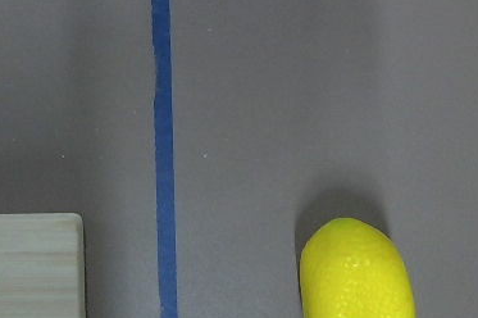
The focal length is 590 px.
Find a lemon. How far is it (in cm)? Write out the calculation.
Location: (355, 287)
Edges: (302, 308), (412, 296)
Size in pixels = √((412 − 302)² + (308 − 296)²) = 111 px
True size ≈ 5.3 cm
Distance = focal length × true size / size in pixels = 590 × 5.3 / 111 = 28.2 cm
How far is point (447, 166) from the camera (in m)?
0.326
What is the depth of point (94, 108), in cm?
32.6
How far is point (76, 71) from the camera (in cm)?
32.6
